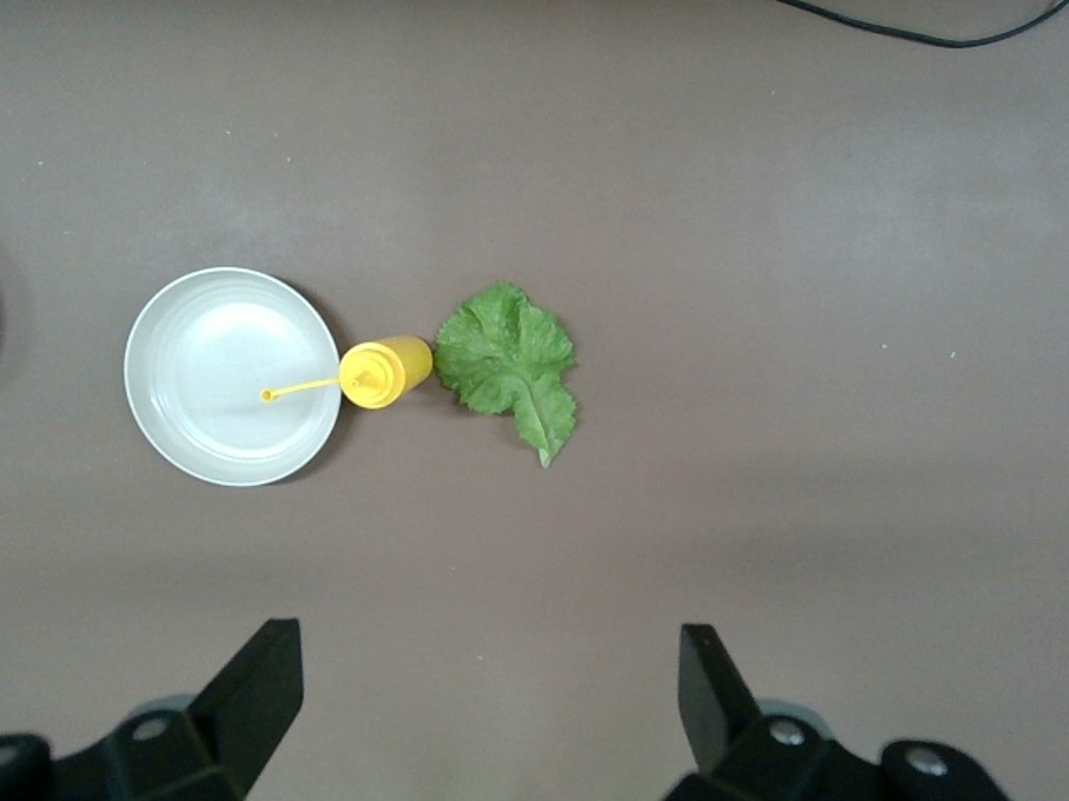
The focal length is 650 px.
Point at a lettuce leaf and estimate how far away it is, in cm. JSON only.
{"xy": [503, 354], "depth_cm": 58.6}
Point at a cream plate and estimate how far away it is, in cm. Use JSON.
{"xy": [224, 332], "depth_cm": 59.3}
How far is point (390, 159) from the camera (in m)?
0.58
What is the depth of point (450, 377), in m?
0.59
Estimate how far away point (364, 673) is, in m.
0.64
